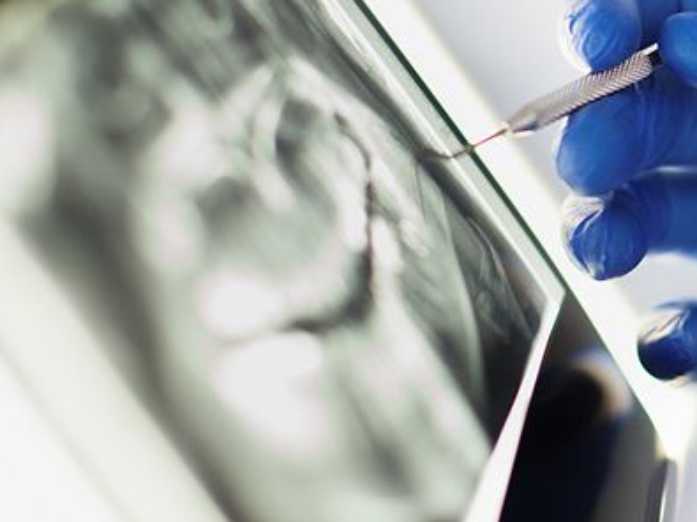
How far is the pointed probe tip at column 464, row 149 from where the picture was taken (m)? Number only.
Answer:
0.32
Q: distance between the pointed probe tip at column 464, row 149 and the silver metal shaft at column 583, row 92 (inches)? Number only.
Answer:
1
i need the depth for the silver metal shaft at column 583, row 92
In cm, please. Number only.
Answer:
31
